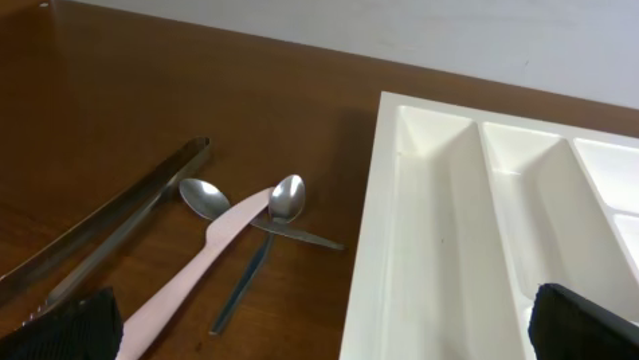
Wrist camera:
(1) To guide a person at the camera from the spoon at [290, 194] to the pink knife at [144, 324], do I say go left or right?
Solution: left
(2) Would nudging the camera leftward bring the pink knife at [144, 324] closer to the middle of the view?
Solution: yes
